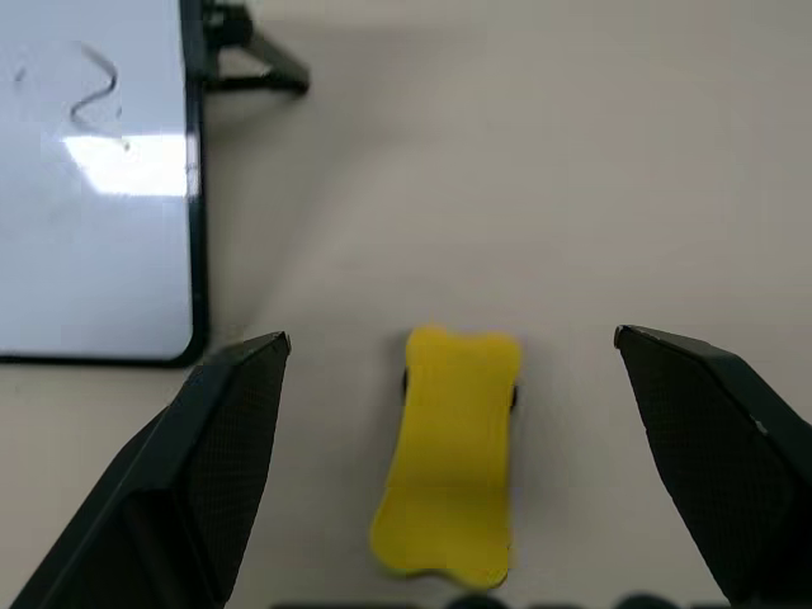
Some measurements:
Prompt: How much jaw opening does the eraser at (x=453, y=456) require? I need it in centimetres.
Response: 3.5

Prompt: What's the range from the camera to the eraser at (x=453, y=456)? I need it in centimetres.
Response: 15.3

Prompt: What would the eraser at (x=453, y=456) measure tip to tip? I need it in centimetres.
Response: 7.2

